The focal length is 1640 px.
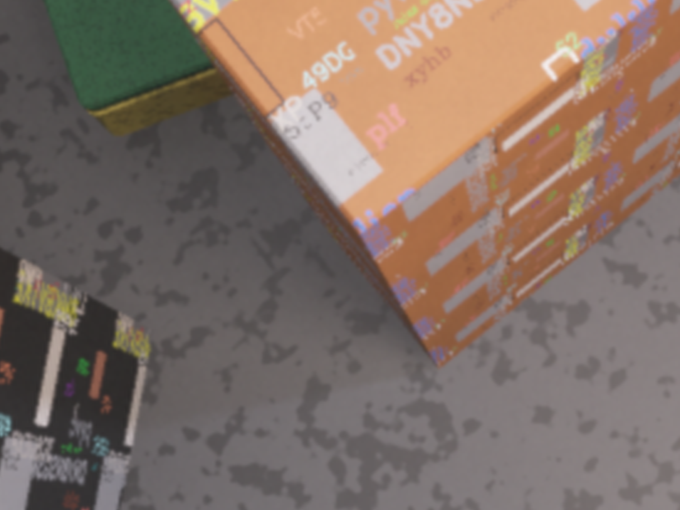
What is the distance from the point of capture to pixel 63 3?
461mm

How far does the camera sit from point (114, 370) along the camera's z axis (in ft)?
1.455

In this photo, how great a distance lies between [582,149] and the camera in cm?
32.9

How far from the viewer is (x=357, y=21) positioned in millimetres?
266

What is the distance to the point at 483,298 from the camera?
0.408 m

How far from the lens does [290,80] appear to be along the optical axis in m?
0.266

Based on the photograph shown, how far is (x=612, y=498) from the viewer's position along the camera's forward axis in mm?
454
